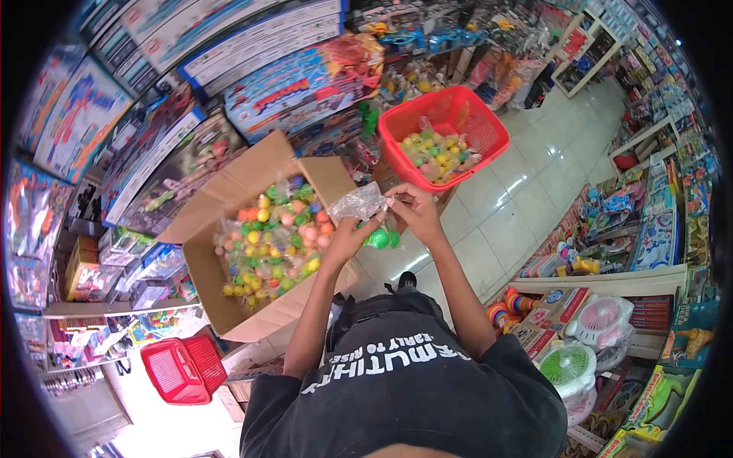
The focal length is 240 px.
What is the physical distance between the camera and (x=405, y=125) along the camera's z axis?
0.876m

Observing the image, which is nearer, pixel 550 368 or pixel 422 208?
pixel 422 208

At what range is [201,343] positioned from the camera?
2.330ft

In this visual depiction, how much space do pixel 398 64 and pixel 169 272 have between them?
1570 millimetres

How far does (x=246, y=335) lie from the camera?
55.3 centimetres

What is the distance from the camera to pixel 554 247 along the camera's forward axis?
137.4 cm

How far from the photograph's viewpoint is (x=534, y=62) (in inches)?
36.87

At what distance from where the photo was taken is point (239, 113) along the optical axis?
0.435m

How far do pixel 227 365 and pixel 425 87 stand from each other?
2.059 m

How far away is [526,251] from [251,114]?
182.1 centimetres

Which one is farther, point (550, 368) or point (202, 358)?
point (202, 358)

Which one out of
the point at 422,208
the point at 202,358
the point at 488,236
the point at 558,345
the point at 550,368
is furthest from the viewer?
the point at 488,236

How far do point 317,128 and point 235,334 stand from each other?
2.364ft

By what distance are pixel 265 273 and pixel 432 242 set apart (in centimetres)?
50.4

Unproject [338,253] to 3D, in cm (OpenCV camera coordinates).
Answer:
(-5.2, 4.2, 41.5)

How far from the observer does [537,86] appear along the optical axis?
1.258m

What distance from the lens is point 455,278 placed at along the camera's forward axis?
0.396 m

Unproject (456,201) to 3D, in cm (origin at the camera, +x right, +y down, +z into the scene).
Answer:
(59.4, -19.2, 149.7)

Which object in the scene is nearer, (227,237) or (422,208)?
(422,208)

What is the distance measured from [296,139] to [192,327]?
1.615 m

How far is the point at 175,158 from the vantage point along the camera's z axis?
399 mm

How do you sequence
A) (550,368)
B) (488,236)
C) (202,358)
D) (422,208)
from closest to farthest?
(422,208) → (550,368) → (202,358) → (488,236)

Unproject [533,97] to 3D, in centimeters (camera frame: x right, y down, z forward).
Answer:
(136.7, -109.5, 134.7)
